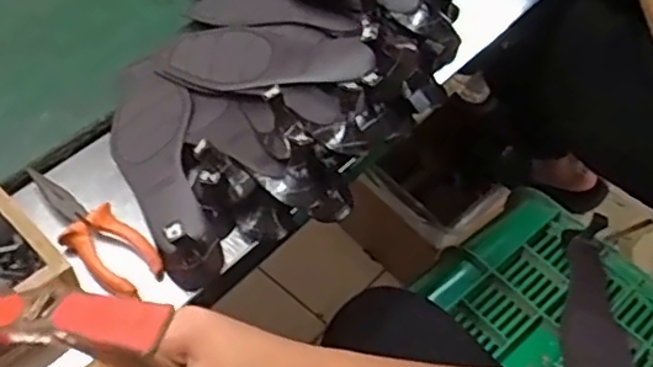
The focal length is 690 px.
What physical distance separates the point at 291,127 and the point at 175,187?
117mm

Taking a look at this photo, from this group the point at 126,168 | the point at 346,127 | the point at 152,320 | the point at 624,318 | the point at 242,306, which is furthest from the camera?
the point at 242,306

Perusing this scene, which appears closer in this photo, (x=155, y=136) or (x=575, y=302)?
(x=155, y=136)

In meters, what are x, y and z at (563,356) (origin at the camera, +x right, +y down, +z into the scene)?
(0.273, 0.199, 0.793)

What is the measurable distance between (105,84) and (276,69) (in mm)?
211

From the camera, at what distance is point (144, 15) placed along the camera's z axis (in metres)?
0.830

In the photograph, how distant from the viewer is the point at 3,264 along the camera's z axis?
52.1 centimetres

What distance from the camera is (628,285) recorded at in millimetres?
874

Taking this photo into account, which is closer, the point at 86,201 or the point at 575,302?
the point at 86,201

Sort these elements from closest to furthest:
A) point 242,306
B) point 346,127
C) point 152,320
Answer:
1. point 152,320
2. point 346,127
3. point 242,306

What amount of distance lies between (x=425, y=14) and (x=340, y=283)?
0.921 m

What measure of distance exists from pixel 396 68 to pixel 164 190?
0.231m

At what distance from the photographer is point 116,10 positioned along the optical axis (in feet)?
2.762

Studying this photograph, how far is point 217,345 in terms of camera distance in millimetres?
368

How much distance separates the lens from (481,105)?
1.338 m

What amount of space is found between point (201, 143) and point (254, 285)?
893 millimetres

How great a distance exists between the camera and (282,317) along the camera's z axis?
144.2 cm

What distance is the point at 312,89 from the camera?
2.107 ft

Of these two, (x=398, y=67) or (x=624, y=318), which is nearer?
(x=398, y=67)

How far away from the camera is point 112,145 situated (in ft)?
2.190

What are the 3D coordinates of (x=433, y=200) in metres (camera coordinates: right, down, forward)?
(0.243, 0.038, 1.573)

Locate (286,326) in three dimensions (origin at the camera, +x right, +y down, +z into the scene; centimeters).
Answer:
(-8.4, 30.0, 144.4)

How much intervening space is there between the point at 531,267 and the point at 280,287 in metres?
0.705
